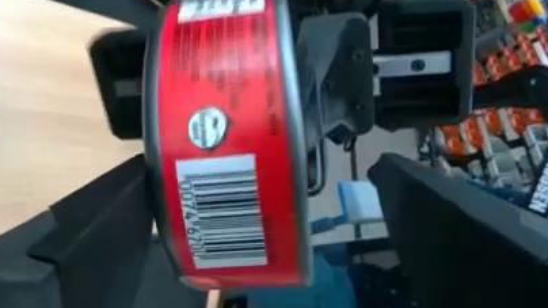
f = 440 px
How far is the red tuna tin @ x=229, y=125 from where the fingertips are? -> about 25 mm
